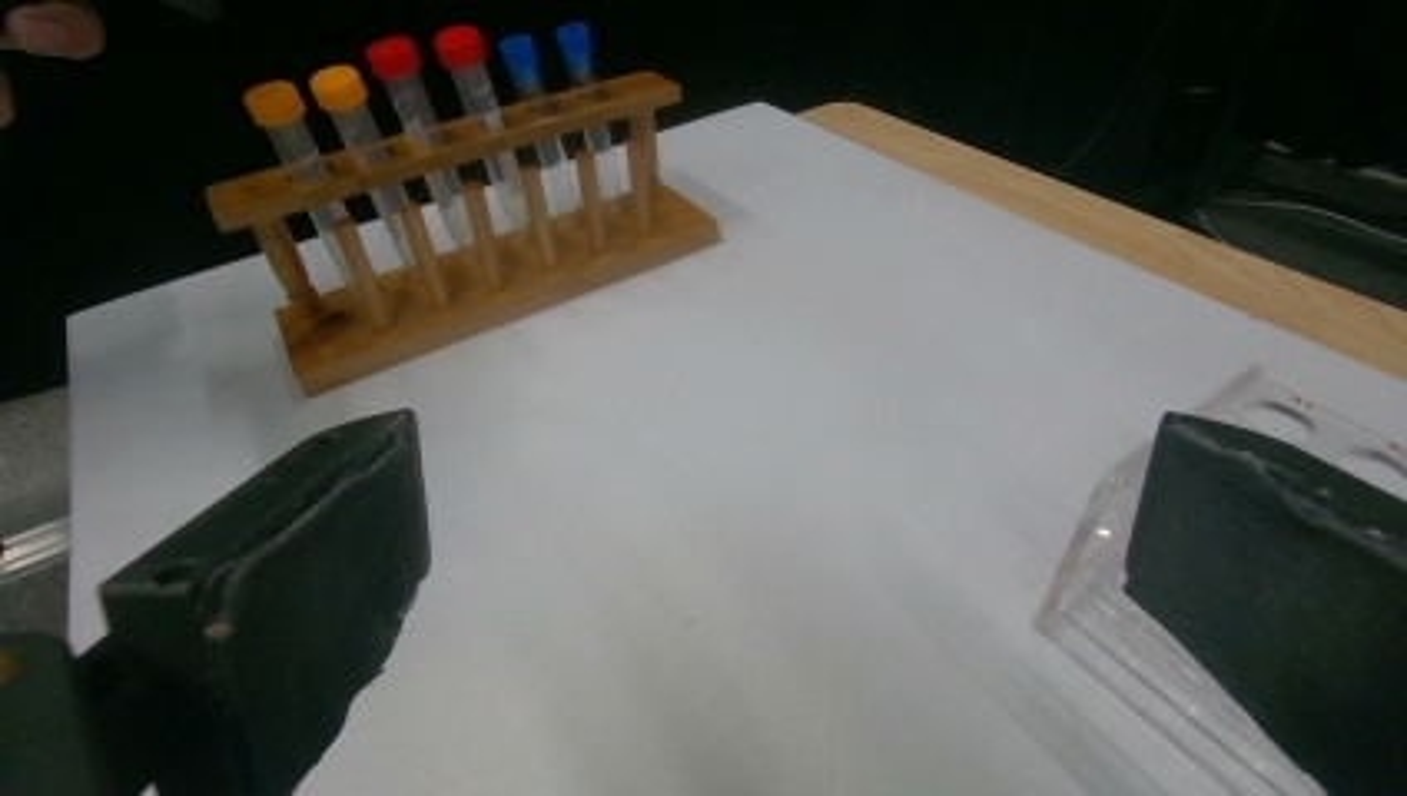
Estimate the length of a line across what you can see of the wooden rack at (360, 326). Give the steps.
Physical size ≈ 20.2 cm
Opposite edges: (285, 283), (657, 171)
Size in the image = √((657 - 285)² + (283 - 171)²) = 388 px
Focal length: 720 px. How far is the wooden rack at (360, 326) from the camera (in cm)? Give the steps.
Depth = focal length × physical size / size in the image = 720 × 20.2 / 388 = 37.5 cm
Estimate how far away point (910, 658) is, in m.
0.231
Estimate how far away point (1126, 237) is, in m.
0.452
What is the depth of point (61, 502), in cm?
115.5
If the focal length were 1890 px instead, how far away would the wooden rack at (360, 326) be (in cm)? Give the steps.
Depth = focal length × physical size / size in the image = 1890 × 20.2 / 388 = 98.4 cm
